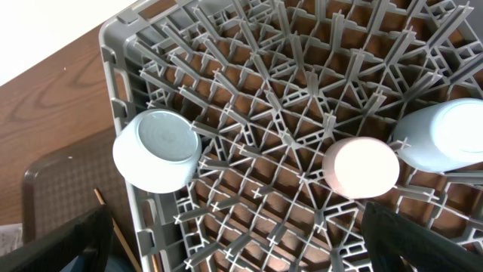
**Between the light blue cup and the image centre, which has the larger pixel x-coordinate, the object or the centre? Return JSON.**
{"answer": "the object"}

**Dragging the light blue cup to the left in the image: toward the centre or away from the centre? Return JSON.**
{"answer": "toward the centre"}

